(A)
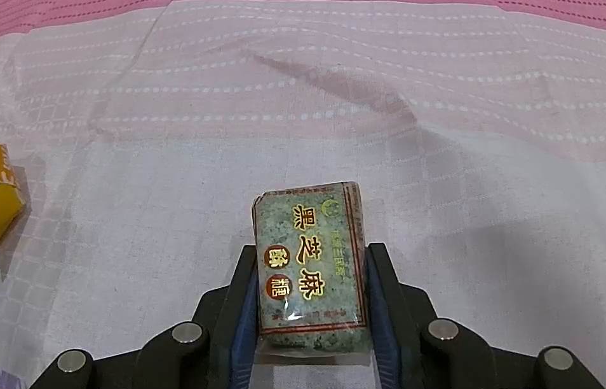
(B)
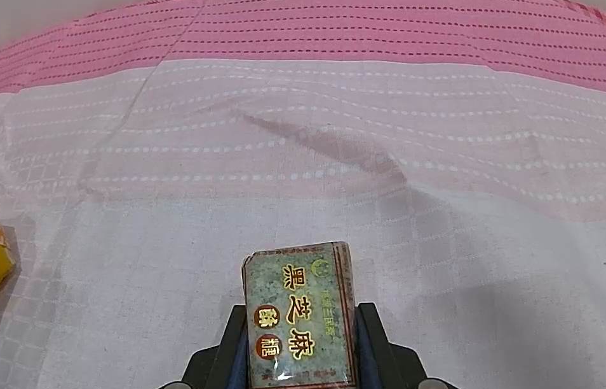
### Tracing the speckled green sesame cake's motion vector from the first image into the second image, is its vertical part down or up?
Down

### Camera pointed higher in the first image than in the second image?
No

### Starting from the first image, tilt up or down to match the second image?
Up

